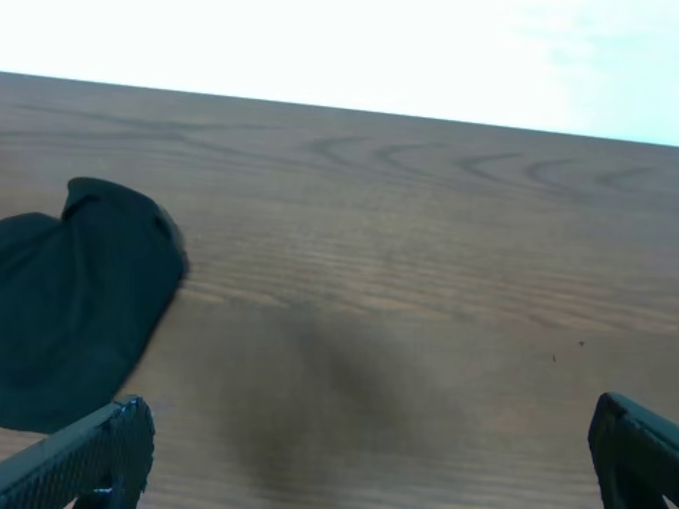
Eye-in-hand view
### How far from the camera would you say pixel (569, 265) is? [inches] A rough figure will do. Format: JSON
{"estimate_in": 20}

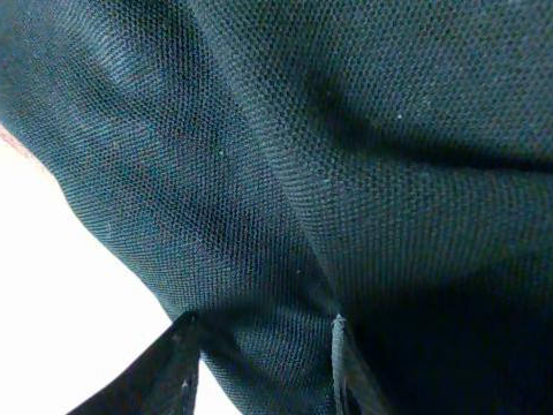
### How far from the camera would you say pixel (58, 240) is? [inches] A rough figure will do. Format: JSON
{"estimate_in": 6}

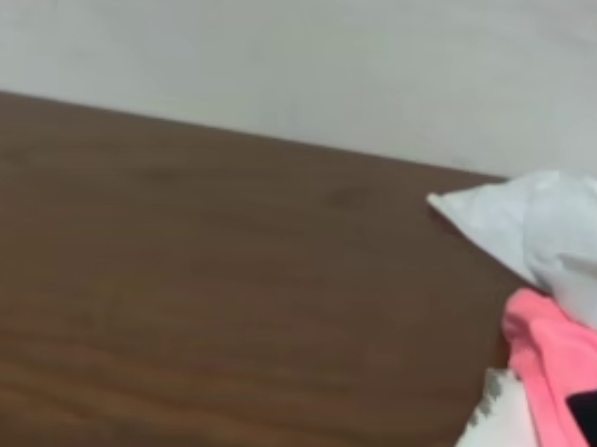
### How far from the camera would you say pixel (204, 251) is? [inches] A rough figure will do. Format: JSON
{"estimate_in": 18}

